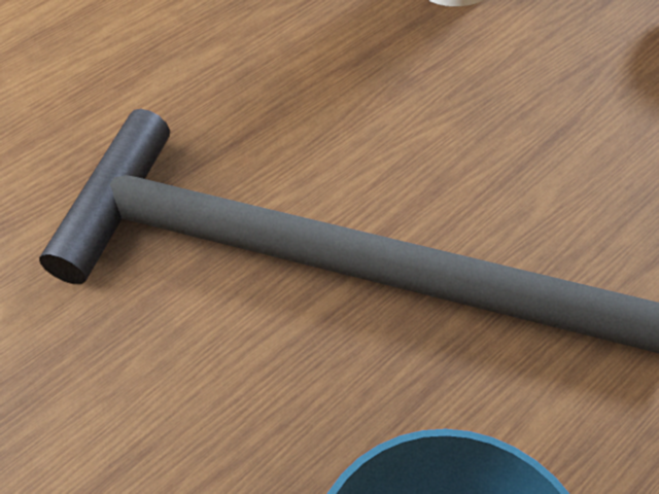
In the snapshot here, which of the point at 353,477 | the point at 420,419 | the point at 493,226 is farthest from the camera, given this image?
the point at 493,226

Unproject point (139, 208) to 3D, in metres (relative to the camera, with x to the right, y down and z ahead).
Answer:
(-0.104, -0.021, 0.452)

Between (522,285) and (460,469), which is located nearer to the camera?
(460,469)

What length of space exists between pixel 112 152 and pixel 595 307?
27.4 cm

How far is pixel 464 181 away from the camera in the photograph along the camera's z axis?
0.485 m

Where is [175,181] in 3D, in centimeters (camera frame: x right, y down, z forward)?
(-9.1, -3.9, 48.9)

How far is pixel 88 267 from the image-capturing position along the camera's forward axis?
437mm

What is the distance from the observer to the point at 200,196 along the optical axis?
1.479 ft

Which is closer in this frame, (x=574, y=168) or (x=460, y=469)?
(x=460, y=469)

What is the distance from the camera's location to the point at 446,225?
1.531 ft

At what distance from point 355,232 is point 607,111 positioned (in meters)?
0.195

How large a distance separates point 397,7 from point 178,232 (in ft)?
0.789

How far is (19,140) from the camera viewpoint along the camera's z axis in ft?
1.677

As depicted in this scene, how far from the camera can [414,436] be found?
0.342 metres

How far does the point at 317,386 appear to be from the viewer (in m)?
0.410

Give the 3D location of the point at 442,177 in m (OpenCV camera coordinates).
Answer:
(0.067, -0.041, 0.487)

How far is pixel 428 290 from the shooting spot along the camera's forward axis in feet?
1.394

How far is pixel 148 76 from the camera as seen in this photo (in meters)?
0.543

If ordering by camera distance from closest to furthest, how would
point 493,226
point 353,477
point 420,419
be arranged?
point 353,477
point 420,419
point 493,226

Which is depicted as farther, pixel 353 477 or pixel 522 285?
pixel 522 285

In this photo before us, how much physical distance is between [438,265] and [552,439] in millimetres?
101

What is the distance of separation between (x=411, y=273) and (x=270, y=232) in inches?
3.05

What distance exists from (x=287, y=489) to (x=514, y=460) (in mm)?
106
